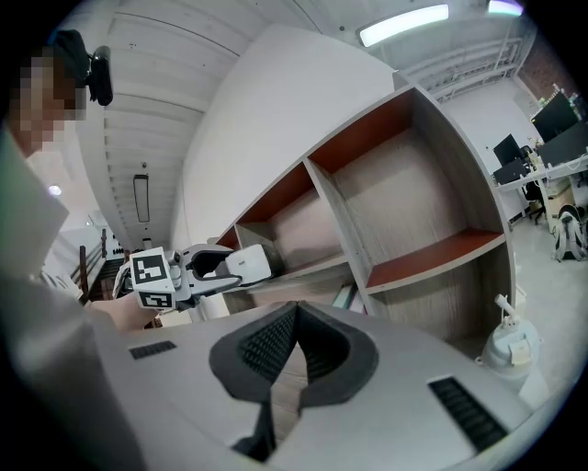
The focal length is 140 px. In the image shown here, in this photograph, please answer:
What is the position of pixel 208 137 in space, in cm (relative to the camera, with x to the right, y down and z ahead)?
(-76.0, -81.1, 93.0)

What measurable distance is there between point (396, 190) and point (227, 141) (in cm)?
91.7

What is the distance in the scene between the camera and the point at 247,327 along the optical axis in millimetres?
64

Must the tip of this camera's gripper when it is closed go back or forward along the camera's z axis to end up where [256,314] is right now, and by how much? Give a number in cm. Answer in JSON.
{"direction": "back", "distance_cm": 2.3}

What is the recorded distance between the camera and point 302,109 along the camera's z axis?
394 mm

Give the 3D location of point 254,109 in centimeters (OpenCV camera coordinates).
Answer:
(-21.1, -61.2, 54.5)

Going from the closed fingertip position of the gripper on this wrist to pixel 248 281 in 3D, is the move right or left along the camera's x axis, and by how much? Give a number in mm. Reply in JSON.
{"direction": "left", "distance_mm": 92}

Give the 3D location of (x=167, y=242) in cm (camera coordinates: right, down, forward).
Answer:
(-365.3, 27.6, 308.4)

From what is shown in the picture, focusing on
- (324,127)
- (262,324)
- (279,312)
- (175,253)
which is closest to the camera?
(262,324)

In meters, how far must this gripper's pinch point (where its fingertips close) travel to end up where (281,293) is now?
0.458

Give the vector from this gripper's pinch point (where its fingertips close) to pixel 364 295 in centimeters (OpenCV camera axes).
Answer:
(12.4, 5.7, 11.1)

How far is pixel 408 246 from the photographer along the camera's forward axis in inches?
10.58

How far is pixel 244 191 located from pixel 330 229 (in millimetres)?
447

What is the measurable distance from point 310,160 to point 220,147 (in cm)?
85.5

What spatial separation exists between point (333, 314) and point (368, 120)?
0.303 m

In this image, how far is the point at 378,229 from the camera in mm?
306

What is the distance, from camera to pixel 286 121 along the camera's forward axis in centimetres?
44.0

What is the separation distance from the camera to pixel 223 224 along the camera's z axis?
0.772m

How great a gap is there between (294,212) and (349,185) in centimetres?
19.5

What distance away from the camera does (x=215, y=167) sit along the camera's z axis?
81.8 centimetres

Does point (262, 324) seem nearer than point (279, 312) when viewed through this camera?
Yes

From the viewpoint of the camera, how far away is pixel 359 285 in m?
0.222

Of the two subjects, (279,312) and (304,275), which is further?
(304,275)

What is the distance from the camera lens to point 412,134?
0.751 feet

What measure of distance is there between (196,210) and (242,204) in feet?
2.796

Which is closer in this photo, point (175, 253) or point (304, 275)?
point (175, 253)

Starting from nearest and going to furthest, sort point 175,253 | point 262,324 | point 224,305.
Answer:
1. point 262,324
2. point 175,253
3. point 224,305
